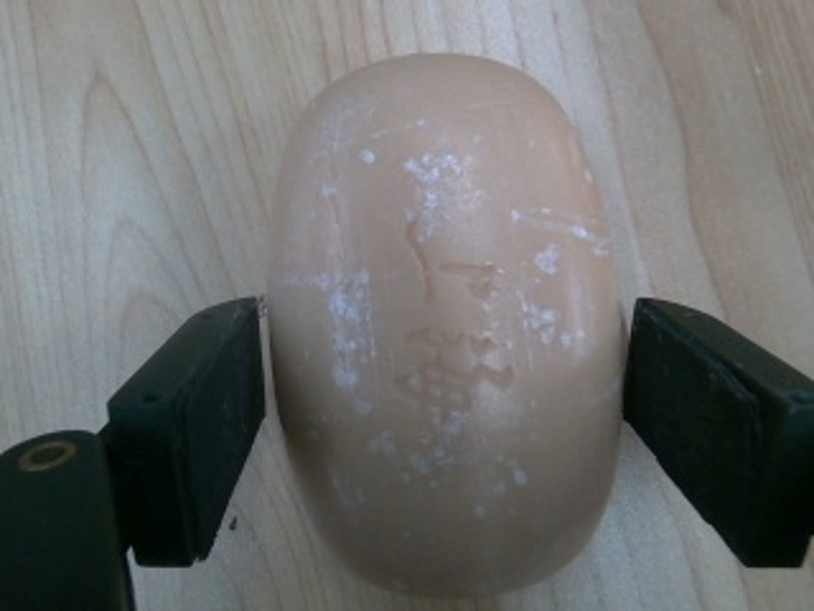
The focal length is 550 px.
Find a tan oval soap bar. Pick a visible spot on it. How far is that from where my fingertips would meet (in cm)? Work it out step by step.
Where the fingertips would meet: at (444, 347), depth: about 11.2 cm
Tan oval soap bar: at (443, 306), depth: about 7.3 cm
Ahead = object depth - fingertip depth = 7.3 - 11.2 = -3.9 cm
Right of the fingertips: about -0.3 cm
Down from the fingertips: about -0.8 cm
Straight-line distance = sqrt(ahead^2 + right^2 + down^2) = sqrt((-3.9)^2 + (-0.3)^2 + (-0.8)^2) = 4.0 cm
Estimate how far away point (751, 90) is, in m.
0.109
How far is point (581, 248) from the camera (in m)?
0.076
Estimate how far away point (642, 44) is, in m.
0.110
